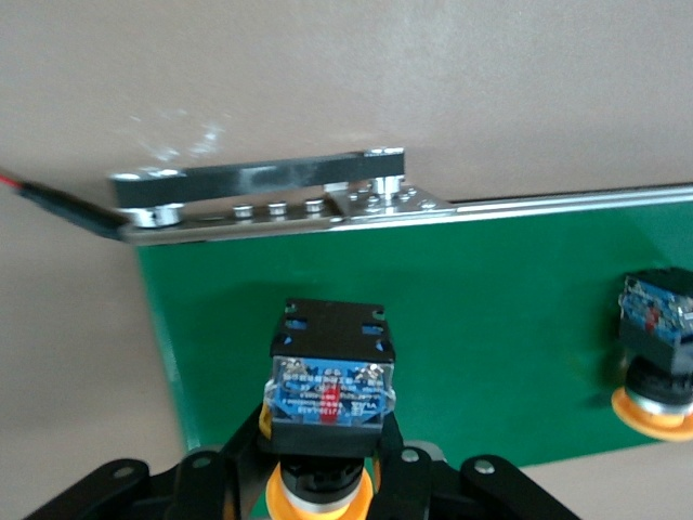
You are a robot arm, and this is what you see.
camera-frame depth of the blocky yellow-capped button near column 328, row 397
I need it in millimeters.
about 119 millimeters
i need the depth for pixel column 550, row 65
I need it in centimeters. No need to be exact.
about 23 centimeters
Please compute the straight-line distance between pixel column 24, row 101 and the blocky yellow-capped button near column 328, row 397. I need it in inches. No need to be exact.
about 8 inches
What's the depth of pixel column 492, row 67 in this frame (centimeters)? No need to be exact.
about 23 centimeters
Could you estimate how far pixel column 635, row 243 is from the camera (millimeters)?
about 199 millimeters
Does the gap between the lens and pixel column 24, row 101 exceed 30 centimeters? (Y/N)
N
